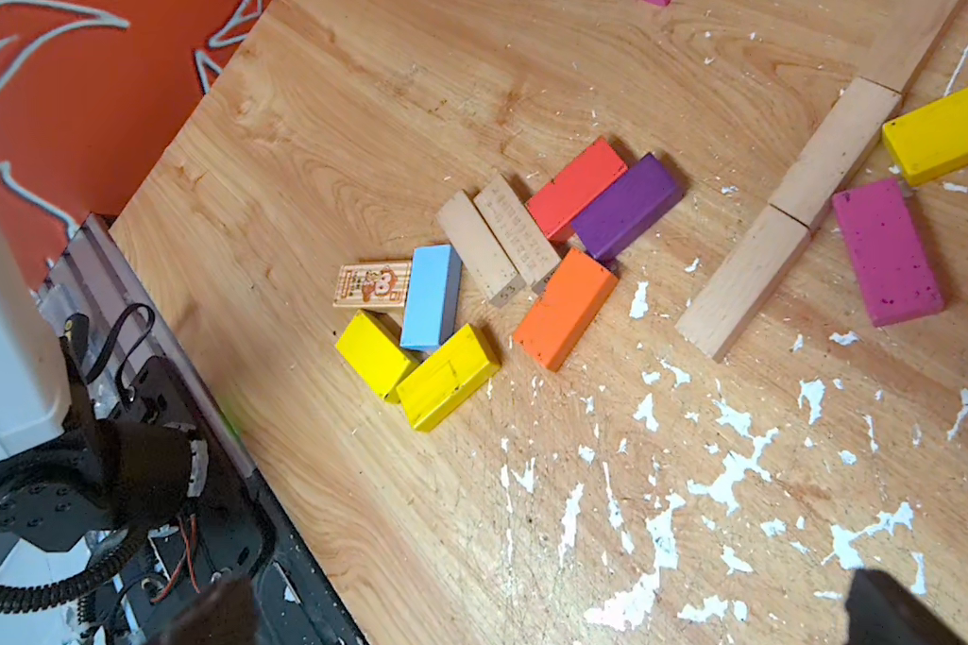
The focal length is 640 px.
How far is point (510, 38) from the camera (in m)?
0.45
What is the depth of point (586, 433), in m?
0.34
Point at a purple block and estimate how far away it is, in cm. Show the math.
Pixel: (902, 294)
Edge pixels: (866, 186), (909, 319)
Apparent size = sqrt((909 - 866)**2 + (319 - 186)**2) = 140 px
Actual size ~ 6.1 cm
Depth = focal length * actual size / apparent size = 640 * 6.1 / 140 = 27.9 cm
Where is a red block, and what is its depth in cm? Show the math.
Pixel: (593, 172)
Edge pixels: (540, 228), (616, 153)
Apparent size = sqrt((616 - 540)**2 + (228 - 153)**2) = 107 px
Actual size ~ 6.0 cm
Depth = focal length * actual size / apparent size = 640 * 6.0 / 107 = 35.9 cm
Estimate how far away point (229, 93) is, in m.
0.58
